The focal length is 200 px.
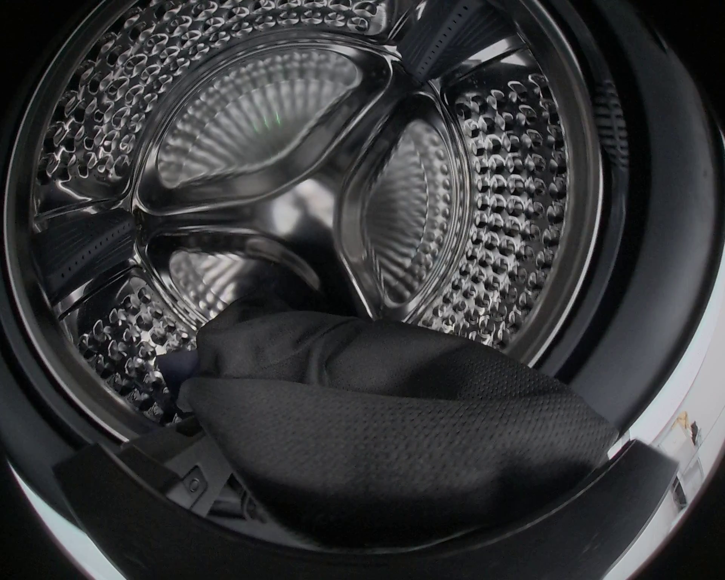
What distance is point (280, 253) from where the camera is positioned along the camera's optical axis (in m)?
0.22

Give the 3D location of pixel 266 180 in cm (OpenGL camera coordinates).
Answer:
(-10.3, 11.7, -18.2)

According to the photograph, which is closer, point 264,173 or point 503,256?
point 264,173

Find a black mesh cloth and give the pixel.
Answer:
[392,423]

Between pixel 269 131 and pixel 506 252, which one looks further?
pixel 506 252

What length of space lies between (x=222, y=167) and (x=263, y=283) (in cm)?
15.1

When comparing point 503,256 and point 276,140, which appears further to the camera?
point 503,256

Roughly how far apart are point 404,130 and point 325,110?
0.336ft

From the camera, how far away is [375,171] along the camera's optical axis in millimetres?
212

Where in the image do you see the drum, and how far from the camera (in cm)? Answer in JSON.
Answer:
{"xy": [249, 127], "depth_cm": 15.4}

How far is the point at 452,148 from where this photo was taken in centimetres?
24.1

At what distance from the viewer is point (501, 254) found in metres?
0.23

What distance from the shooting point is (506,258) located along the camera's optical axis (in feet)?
0.73

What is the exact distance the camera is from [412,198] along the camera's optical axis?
10.17 inches

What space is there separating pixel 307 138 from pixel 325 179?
0.05 m

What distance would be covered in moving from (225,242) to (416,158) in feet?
0.90

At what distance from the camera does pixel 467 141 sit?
21.9cm

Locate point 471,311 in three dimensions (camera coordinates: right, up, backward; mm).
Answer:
(160, -32, -263)

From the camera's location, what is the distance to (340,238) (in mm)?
228
